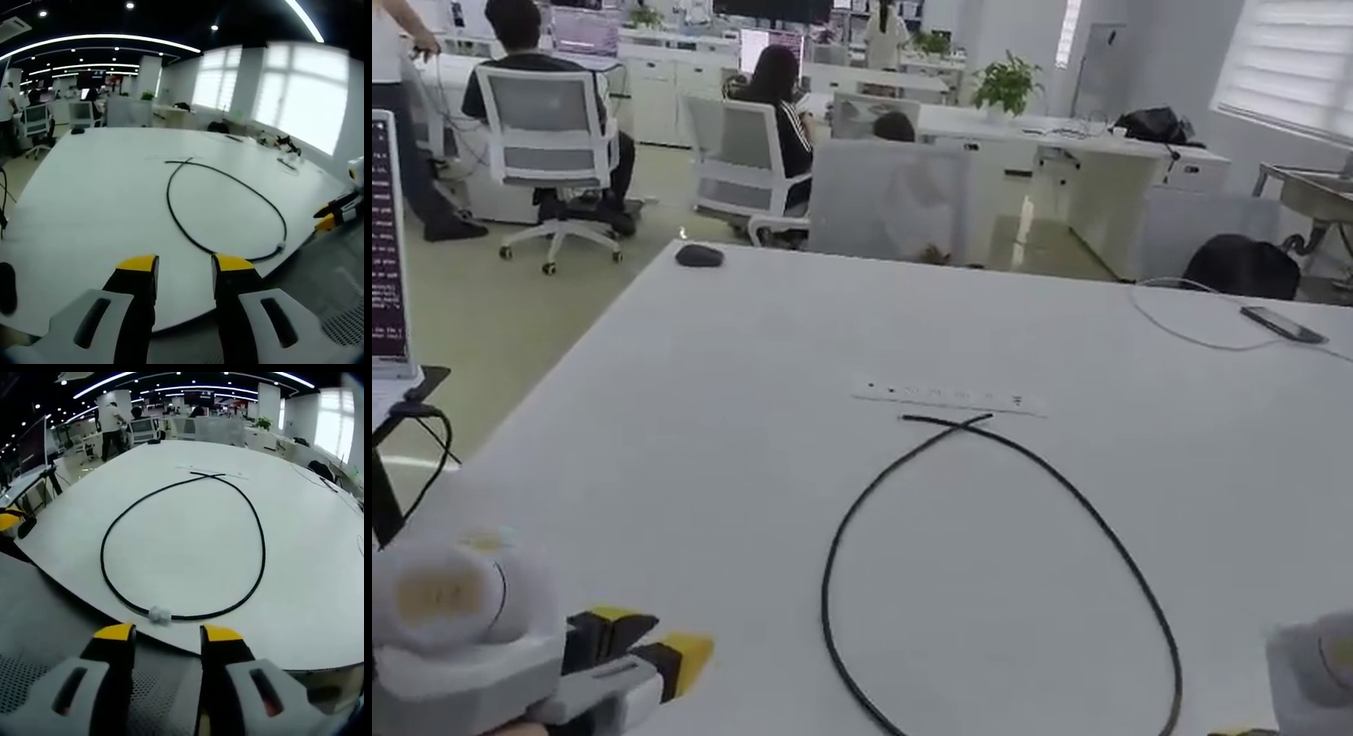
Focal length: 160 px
Estimate how far the spot at (278, 650) lies from the spot at (78, 540) in the physical scene. Give it in inches. Just the number.
Answer: 18.1
Between the spot at (244, 472) and the spot at (209, 495), what's closest to the camera?
Answer: spot at (209, 495)
which of the spot at (78, 540) and the spot at (232, 436) does the camera see from farther away
Answer: spot at (232, 436)
depth from camera for the spot at (278, 650)
Give it in inches. Just the number.
Answer: 6.9
